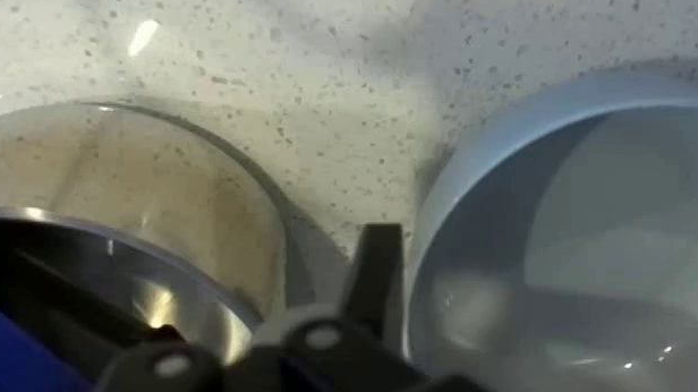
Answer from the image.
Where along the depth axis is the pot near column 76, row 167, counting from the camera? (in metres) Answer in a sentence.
The pot near column 76, row 167 is at a depth of 0.271 m.
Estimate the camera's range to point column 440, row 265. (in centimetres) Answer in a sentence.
The range from the camera to point column 440, row 265 is 34.5 cm.
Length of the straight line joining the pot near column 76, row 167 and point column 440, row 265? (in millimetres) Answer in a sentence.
A straight line from the pot near column 76, row 167 to point column 440, row 265 would be 147 mm long.
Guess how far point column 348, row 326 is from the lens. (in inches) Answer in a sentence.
Looking through the camera, point column 348, row 326 is about 4.7 in away.
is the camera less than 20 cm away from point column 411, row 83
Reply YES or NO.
NO.
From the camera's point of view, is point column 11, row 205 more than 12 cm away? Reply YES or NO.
YES.
